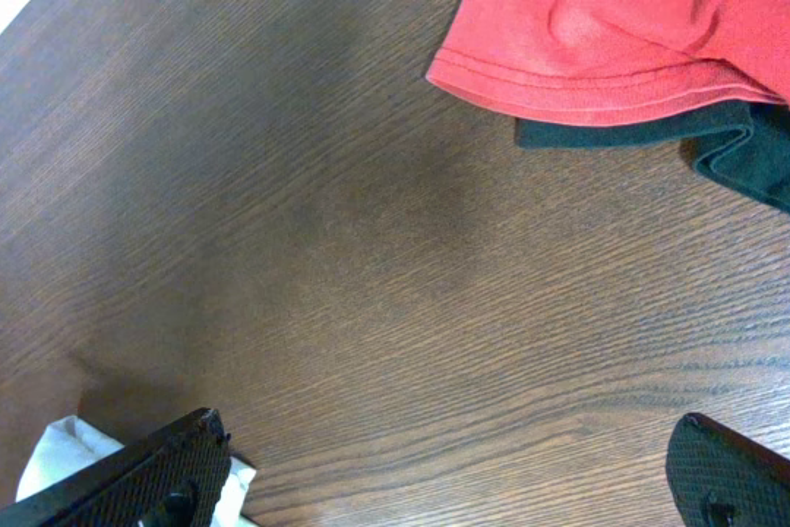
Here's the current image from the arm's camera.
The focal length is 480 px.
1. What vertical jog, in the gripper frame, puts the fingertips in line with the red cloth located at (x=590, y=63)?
6.4 cm up
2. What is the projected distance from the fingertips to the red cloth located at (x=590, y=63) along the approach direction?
Approx. 15.5 cm
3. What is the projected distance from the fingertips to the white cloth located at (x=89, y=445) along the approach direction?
Approx. 18.5 cm
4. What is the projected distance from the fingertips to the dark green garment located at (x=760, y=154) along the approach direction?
Approx. 11.7 cm
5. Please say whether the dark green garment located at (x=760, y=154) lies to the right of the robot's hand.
Yep
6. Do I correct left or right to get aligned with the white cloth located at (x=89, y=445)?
Left
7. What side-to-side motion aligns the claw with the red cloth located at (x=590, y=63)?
6.2 cm to the right
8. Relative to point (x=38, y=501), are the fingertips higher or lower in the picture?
Higher
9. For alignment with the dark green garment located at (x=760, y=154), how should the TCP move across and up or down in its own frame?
12.3 cm to the right, 3.2 cm up
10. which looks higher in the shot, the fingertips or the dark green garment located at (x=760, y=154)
The dark green garment located at (x=760, y=154)
